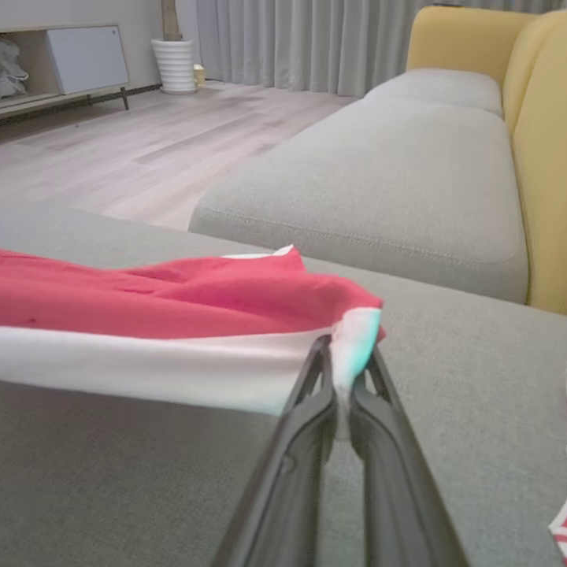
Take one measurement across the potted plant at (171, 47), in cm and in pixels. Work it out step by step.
Physical span: about 30.0 cm
Edges: (154, 51), (191, 43)
Span in the image = sqrt((191 - 154)^2 + (51 - 43)^2) = 38 px
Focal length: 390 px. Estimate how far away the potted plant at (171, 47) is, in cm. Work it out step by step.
Distance = focal length * physical span / span in the image = 390 * 30.0 / 38 = 307.9 cm
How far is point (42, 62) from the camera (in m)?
2.043
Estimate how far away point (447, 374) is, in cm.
29.5
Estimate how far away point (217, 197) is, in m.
0.649
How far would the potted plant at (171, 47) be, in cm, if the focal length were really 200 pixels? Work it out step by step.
Distance = focal length * physical span / span in the image = 200 * 30.0 / 38 = 157.9 cm
